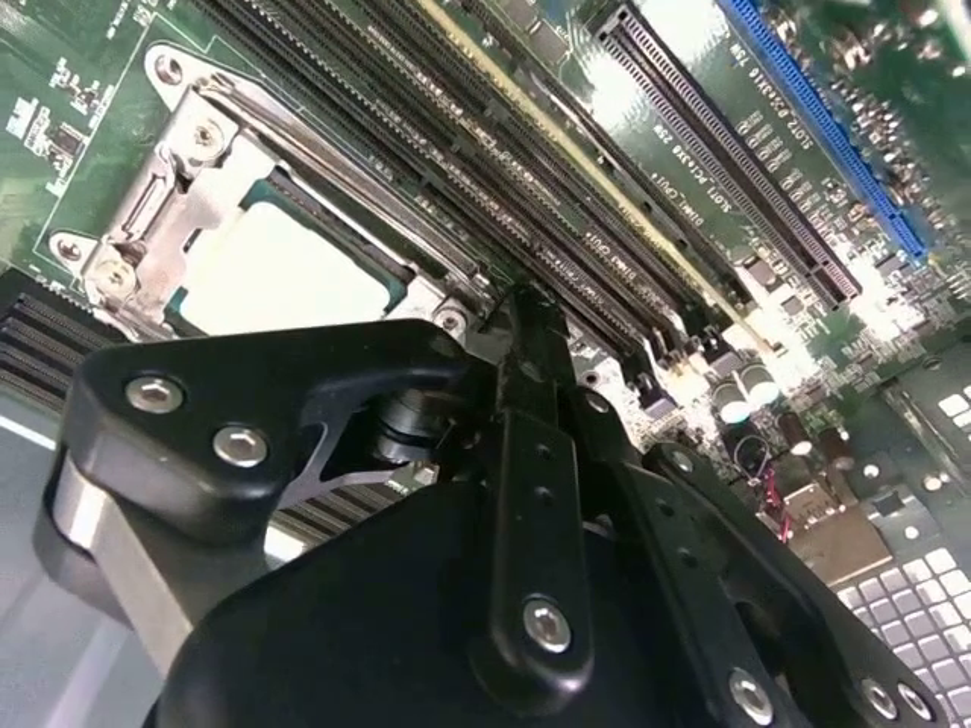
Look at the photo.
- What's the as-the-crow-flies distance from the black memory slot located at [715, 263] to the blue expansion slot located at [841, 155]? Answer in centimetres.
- 3.5 cm
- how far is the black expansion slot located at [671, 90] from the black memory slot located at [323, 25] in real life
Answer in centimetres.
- 7.0 cm
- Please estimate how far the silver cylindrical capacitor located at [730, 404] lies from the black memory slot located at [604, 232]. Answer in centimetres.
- 6.5 cm
